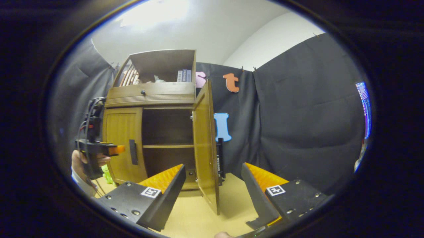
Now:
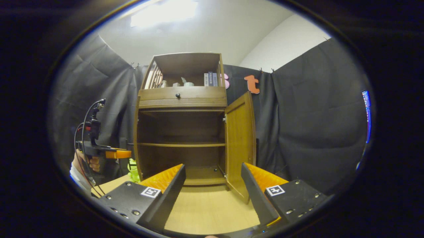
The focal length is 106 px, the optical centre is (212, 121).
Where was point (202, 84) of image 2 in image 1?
[174, 81]
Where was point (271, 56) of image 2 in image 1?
[254, 55]
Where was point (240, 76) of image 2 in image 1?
[219, 74]
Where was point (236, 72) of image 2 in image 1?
[215, 70]
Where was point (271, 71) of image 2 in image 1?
[252, 69]
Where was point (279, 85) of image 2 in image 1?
[260, 83]
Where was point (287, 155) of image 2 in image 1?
[270, 156]
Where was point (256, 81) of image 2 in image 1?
[236, 79]
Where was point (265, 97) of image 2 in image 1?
[245, 95]
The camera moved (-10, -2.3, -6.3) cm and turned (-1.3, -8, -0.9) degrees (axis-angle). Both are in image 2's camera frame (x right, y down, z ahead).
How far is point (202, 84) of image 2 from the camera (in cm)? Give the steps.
Match in image 1: (174, 81)
Lens distortion: too large to triangulate
Estimated depth ≈ 101.6 cm
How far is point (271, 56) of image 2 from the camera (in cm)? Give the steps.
Match in image 1: (254, 55)
Lens distortion: too large to triangulate
Estimated depth ≈ 139.5 cm
